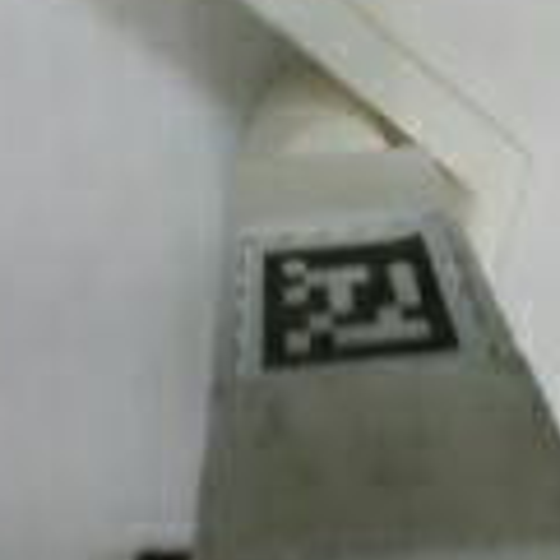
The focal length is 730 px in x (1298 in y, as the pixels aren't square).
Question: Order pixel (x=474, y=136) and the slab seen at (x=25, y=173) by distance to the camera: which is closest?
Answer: pixel (x=474, y=136)

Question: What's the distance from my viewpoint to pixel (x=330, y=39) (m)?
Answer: 0.116 meters

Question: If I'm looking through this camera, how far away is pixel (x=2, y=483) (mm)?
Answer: 154 millimeters

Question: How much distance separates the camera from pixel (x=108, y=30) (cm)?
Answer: 13.9 centimeters

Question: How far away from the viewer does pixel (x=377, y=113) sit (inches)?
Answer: 4.8 inches

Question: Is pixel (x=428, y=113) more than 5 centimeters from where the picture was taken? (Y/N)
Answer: Y

